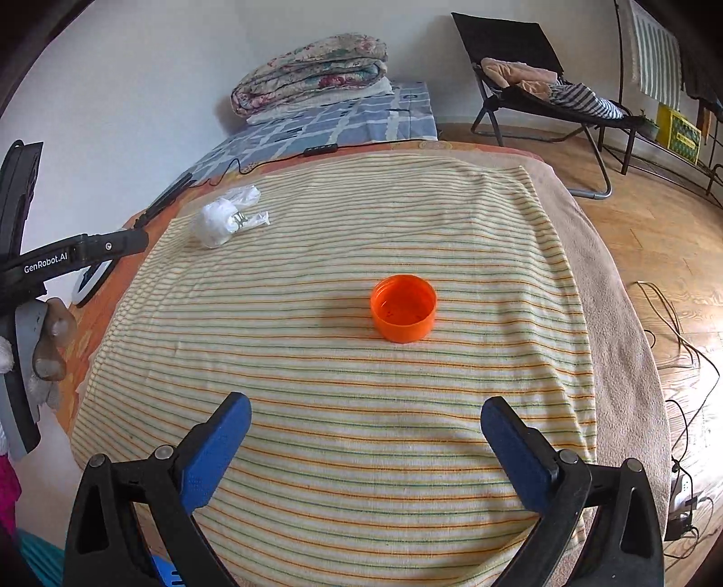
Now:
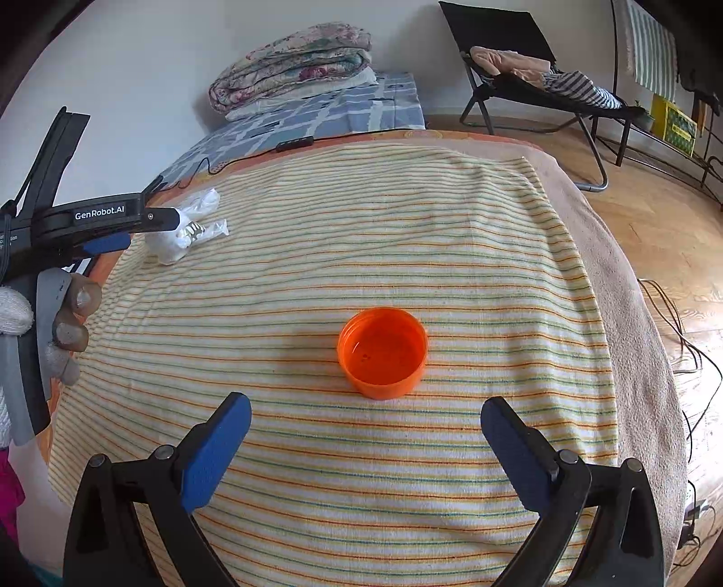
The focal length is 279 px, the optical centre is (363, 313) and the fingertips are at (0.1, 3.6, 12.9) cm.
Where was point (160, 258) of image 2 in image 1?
[205, 242]
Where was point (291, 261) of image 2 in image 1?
[327, 245]
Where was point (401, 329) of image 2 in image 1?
[418, 290]
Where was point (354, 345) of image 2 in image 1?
[383, 299]
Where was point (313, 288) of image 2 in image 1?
[347, 265]
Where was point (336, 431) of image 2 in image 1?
[366, 366]
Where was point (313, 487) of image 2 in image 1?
[347, 410]
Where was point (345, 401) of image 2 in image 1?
[372, 344]
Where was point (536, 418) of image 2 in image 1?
[521, 361]
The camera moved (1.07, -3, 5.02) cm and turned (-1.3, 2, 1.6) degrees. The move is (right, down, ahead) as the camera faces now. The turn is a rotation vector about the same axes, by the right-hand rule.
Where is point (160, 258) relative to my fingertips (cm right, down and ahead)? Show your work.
In image 1: (205, 242)
Lens distortion: too large to triangulate
Depth by eye ≈ 23.4 cm
Right of the camera ≈ -21.6 cm
Down from the camera ≈ -5.9 cm
From the fingertips = (right, down, depth) - fingertips = (-21.6, -5.9, 23.4) - (0.1, 3.6, 12.9) = (-21.7, -9.5, 10.5) cm
Between the fingers? no
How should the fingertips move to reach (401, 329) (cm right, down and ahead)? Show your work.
In image 1: (418, 290)
Lens distortion: small
Corrected for the turn = (418, 290) rotated by (1.3, -2, -1.6) degrees = (407, 282)
Disparity in y = 282 - 329 = -47 px
Pixels from centre = 282 - 313 = -31 px
Depth = (focal length × move down - pixels from centre × move ahead) / disparity = (279 × (-3) - (-31) × 5.02) / (-47) = (-837 - (-155.62)) / (-47) = -681.38 / (-47) = 14.5 cm
Right of the camera = (x - centre x) × depth / focal length = (401 - 363) × 14.5 / 279 = 2.0 cm
Down from the camera = (y - centre y) × depth / focal length = (329 - 313) × 14.5 / 279 = 0.8 cm
From the fingertips = (right, down, depth) - fingertips = (2.0, 0.8, 14.5) - (0.1, 3.6, 12.9) = (1.9, -2.8, 1.6) cm
Between the fingers? no
